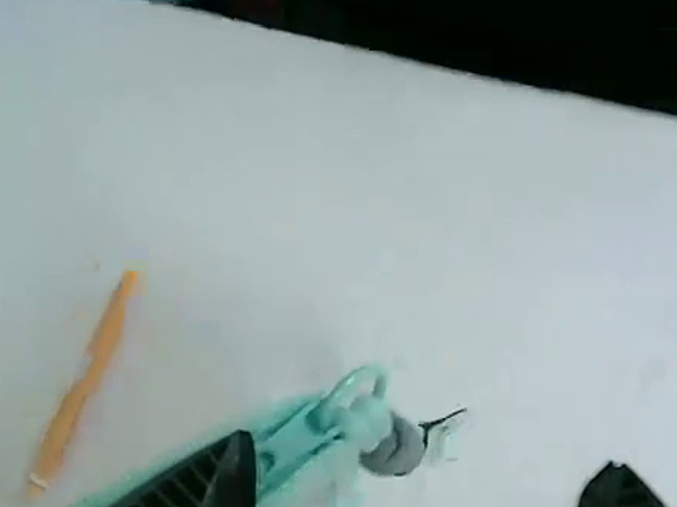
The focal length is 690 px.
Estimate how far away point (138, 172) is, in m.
0.39
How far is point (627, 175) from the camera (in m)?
0.37
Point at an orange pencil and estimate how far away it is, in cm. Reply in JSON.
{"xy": [106, 337], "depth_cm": 36.4}
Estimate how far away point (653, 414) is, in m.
0.33
